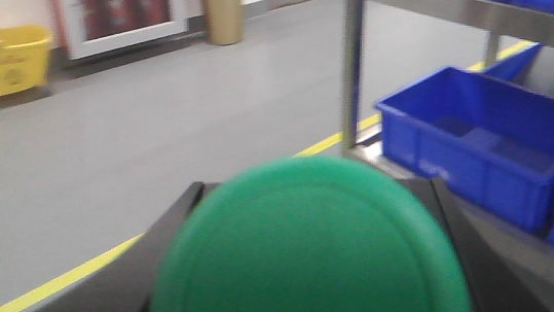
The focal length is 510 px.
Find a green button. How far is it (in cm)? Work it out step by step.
Location: (308, 273)
Edges: (167, 255), (454, 255)
Size in the image = 454 - 167 = 287 px
True size ~ 4.2 cm
Depth = focal length * true size / size in the image = 510 * 4.2 / 287 = 7.5 cm
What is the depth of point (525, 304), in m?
0.077
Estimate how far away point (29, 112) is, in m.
2.551
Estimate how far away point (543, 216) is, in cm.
108.5
